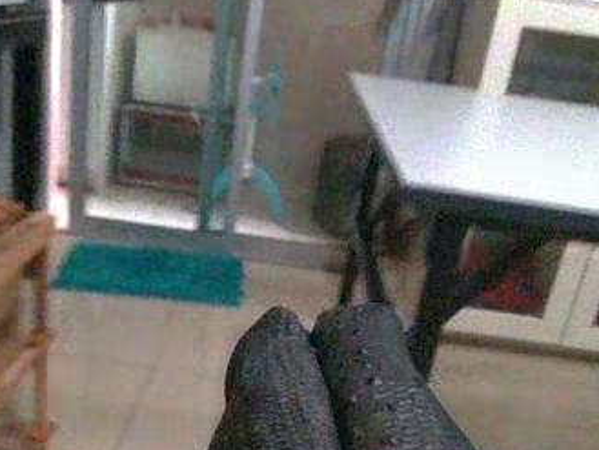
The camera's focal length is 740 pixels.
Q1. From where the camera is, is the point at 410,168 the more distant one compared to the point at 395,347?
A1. Yes

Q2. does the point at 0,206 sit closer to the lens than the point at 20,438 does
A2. Yes

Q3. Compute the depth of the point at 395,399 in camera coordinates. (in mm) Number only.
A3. 73

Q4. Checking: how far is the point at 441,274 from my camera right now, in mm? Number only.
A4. 666

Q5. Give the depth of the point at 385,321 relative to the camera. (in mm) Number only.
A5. 92

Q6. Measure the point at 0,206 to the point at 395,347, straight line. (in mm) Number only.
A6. 956

